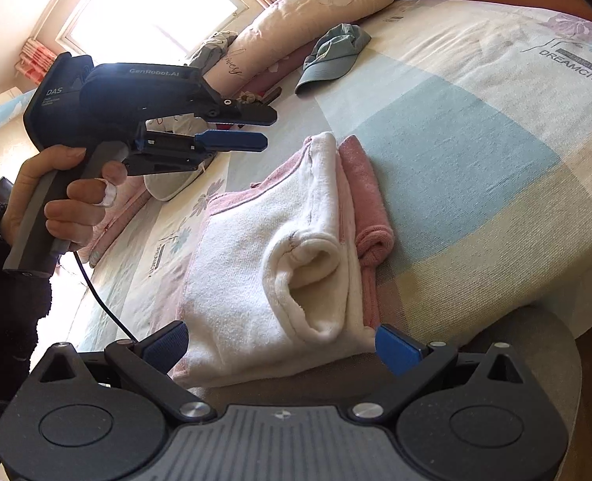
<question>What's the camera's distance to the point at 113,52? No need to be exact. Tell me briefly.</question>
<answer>Around 80 inches.</answer>
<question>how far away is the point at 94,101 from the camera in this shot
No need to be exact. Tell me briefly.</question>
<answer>5 inches, roughly.</answer>
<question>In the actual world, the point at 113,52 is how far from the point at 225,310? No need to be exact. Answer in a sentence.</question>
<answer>They're about 125 inches apart.</answer>
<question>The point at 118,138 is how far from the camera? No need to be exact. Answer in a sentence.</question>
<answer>Its depth is about 7 inches.</answer>
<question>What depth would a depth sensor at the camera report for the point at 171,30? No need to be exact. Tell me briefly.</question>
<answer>Somewhere near 80 inches.</answer>
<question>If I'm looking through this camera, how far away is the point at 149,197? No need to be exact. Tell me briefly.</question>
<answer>46 inches or so.</answer>
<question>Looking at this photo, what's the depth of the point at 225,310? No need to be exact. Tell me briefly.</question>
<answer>Approximately 9 inches.</answer>
